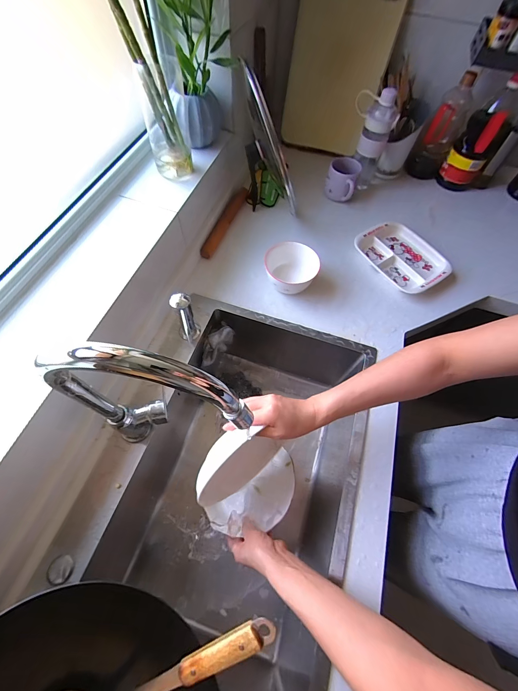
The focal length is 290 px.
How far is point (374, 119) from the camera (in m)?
0.724
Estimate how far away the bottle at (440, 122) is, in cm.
81.9
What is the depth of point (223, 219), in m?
0.774
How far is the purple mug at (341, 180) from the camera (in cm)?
83.9
